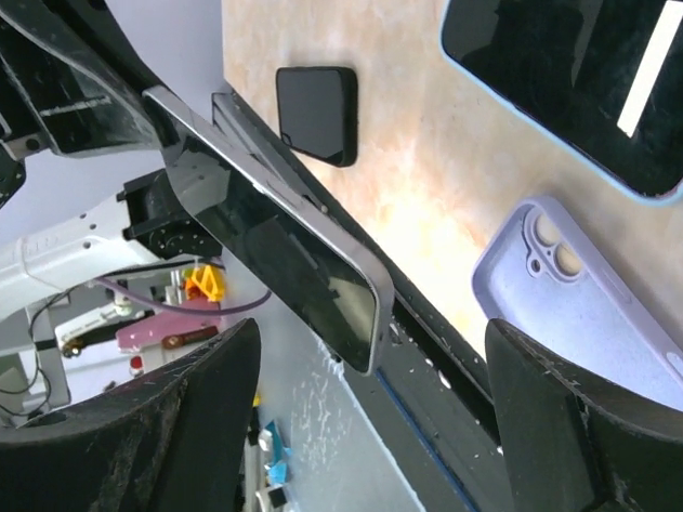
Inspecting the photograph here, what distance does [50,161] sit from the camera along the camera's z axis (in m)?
0.72

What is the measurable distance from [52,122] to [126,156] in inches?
21.99

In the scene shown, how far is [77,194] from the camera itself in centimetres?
76.4

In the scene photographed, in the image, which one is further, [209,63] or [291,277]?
[209,63]

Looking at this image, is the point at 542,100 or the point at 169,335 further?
the point at 169,335

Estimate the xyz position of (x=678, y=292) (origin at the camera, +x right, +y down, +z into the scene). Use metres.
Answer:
(0.125, 0.014, 0.161)

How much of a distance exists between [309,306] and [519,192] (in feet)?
0.39

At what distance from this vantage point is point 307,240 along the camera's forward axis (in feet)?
0.58

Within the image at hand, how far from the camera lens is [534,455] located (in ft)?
0.32

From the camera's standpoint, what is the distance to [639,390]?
0.585 ft

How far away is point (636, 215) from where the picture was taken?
0.563 ft

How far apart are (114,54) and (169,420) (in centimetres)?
20.0

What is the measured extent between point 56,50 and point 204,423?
7.72 inches

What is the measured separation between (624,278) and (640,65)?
0.08 meters

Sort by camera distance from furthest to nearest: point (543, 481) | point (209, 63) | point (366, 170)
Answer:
point (209, 63)
point (366, 170)
point (543, 481)

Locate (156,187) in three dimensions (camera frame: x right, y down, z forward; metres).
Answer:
(-0.183, -0.068, 0.486)

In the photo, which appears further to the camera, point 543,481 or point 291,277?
point 291,277

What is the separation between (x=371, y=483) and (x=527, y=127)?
360 mm

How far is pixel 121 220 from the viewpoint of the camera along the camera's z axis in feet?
1.56

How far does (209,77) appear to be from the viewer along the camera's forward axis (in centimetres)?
75.5

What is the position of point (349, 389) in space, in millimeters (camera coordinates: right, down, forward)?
(8, 127, 445)

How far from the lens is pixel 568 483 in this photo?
8.0 centimetres

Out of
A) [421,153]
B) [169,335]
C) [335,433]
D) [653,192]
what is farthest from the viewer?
[169,335]
